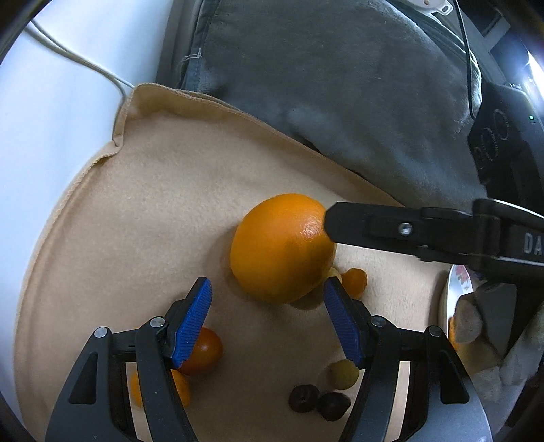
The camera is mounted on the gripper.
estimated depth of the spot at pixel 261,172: 0.181 meters
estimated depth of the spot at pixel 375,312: 0.170 meters
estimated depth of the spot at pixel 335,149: 0.191 meters
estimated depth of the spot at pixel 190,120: 0.164 meters
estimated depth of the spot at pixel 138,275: 0.114 meters
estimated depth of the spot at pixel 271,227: 0.106 meters
